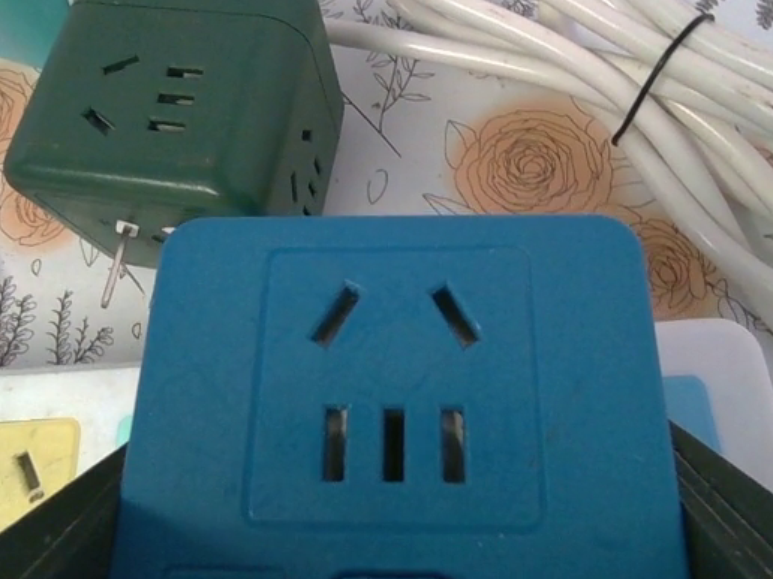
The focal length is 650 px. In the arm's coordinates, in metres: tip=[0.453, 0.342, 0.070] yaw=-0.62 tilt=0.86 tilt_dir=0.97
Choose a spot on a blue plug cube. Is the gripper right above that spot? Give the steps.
Blue plug cube: at (400, 418)
Spot straight below the gripper: (405, 458)
Error right in the picture ≈ 0.001 m
Error up in the picture ≈ 0.002 m
Picture right, in the arm's axes = (cos(yaw), sin(yaw)) = (cos(-0.62), sin(-0.62)) = (0.814, -0.581)
Picture up, in the arm's axes = (-sin(yaw), cos(yaw)) = (0.581, 0.814)
Move = error right × picture right + error up × picture up = 0.001 × (0.814, -0.581) + 0.002 × (0.581, 0.814) = (0.002, 0.001) m
Target = tip + move = (0.453, 0.342) + (0.002, 0.001) = (0.455, 0.343) m
Length of the move = √(0.002² + 0.001²) = 0.002 m
Lined up (within 0.02 m)? 0.002 < 0.02, so yes
